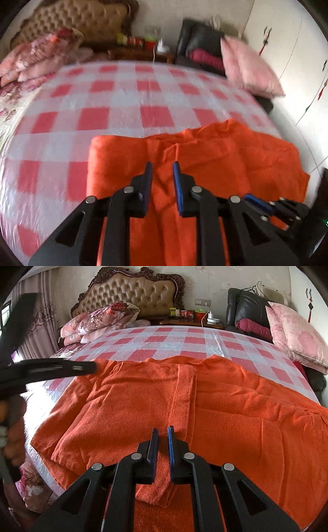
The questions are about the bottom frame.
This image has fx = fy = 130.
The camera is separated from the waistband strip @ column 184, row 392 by 16 cm.
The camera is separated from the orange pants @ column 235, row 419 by 13 cm.
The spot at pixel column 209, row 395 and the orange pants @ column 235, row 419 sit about 5 cm from each other.
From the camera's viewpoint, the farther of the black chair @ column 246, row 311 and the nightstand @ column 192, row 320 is the nightstand.
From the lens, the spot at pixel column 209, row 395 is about 16 cm away.
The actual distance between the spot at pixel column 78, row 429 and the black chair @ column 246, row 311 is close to 126 cm.
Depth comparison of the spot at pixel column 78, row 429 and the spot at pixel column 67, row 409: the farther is the spot at pixel column 67, row 409.
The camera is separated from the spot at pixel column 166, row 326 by 44 cm.
